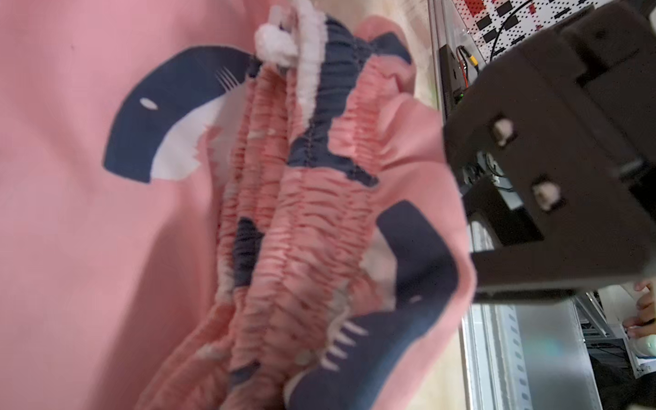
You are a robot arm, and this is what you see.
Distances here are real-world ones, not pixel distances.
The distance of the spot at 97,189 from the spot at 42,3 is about 4.7 cm.
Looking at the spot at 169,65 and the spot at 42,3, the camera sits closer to the spot at 42,3.
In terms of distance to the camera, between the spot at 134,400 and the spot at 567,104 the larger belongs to the spot at 567,104.
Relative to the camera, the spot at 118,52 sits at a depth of 9.1 cm.
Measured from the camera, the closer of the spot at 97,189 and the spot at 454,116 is the spot at 97,189.
